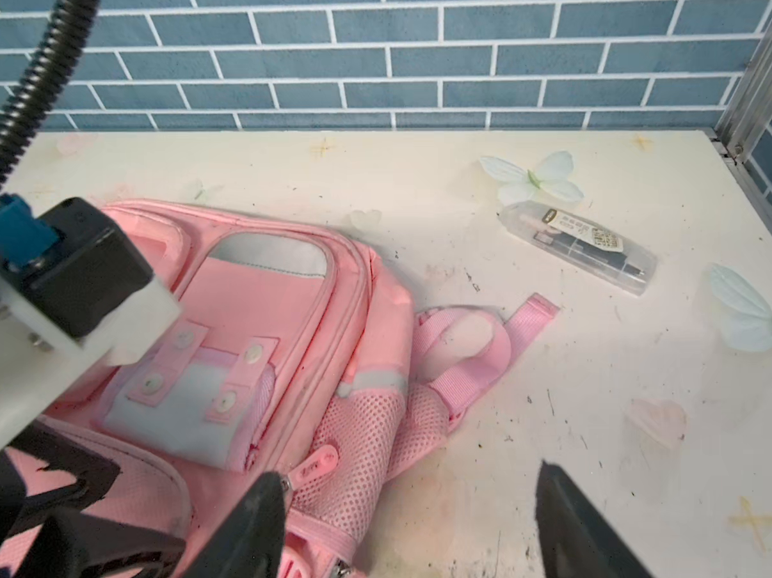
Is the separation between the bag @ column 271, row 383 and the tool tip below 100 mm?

no

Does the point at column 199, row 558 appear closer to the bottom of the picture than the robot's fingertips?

Yes.

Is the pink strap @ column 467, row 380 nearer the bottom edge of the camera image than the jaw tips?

No.

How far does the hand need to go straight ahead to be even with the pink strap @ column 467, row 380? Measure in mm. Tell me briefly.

Roughly 186 mm.

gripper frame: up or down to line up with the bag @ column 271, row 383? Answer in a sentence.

It's down in the gripper's frame.

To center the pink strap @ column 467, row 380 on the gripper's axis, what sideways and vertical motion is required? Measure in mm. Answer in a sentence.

You'd move 51 mm right and 147 mm down.

